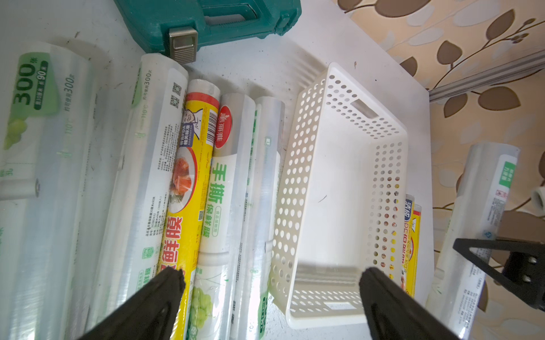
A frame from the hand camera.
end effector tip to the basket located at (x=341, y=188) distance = 33 centimeters
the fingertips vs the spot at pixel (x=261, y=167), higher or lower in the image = Lower
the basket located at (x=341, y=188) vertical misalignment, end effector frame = Down 12 centimeters
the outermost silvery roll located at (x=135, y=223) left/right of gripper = Left
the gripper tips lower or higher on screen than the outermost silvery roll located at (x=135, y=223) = Lower
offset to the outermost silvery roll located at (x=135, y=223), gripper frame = Left 12 centimeters, down 3 centimeters and forward 7 centimeters
